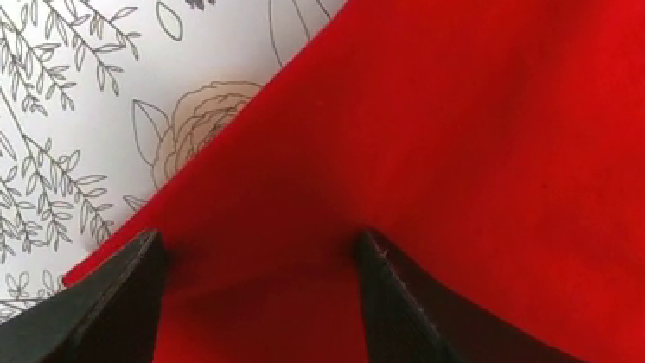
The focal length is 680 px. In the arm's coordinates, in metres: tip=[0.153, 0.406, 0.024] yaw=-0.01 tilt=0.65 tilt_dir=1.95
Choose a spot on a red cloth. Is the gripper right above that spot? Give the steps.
Red cloth: pixel (562, 95)
Going straight down, the gripper lands at: (276, 224)
Error right in the picture ≈ 0.061 m
Error up in the picture ≈ 0.033 m
Picture right, in the arm's axes = (cos(yaw), sin(yaw)) = (cos(-0.01), sin(-0.01)) = (1.000, -0.010)
Picture up, in the arm's axes = (-sin(yaw), cos(yaw)) = (0.010, 1.000)
Move = error right · picture right + error up · picture up = 0.061 · (1.000, -0.010) + 0.033 · (0.010, 1.000) = (0.061, 0.032) m
Goal = tip + move = (0.153, 0.406) + (0.061, 0.032) = (0.214, 0.438) m
Length of the move = √(0.061² + 0.032²) = 0.069 m
Lined up (within 0.02 m)? 0.069 ≥ 0.02, so no
